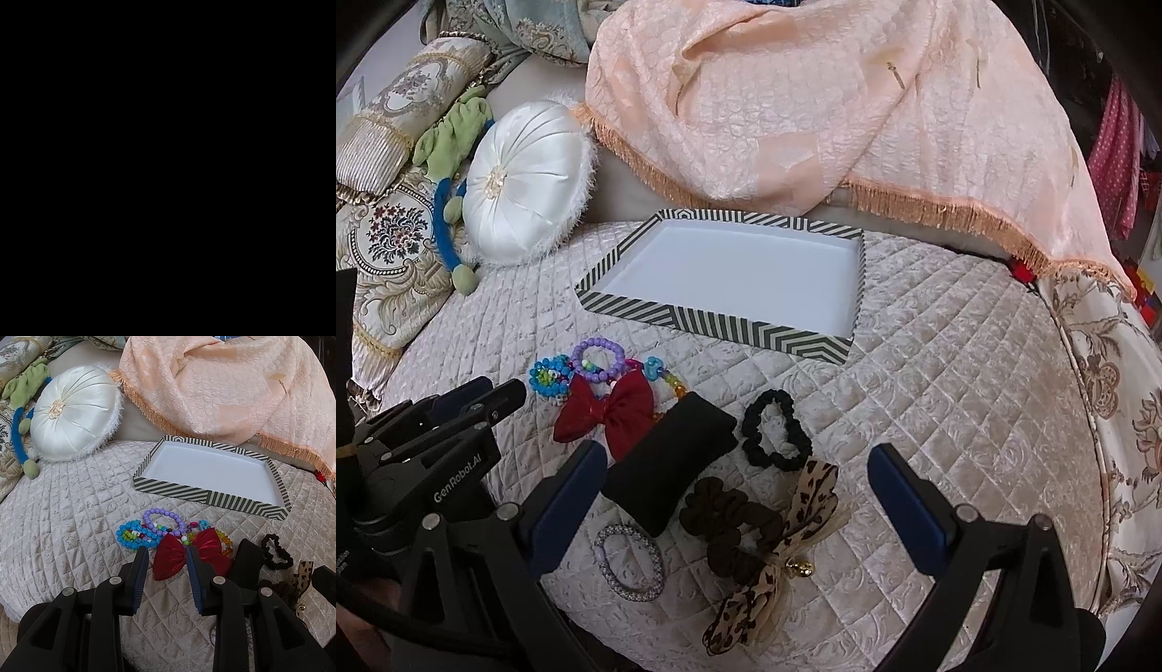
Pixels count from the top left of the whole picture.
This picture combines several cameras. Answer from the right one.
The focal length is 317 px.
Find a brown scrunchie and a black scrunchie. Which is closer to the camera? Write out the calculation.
Brown scrunchie: at (728, 523), depth ≈ 18.5 cm
Black scrunchie: at (773, 461), depth ≈ 22.4 cm
Comparison: 18.5 < 22.4
Closer: brown scrunchie
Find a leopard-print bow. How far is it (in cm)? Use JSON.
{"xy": [801, 517], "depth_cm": 17.6}
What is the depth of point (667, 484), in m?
0.201
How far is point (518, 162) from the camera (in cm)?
41.8
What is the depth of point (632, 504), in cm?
18.7
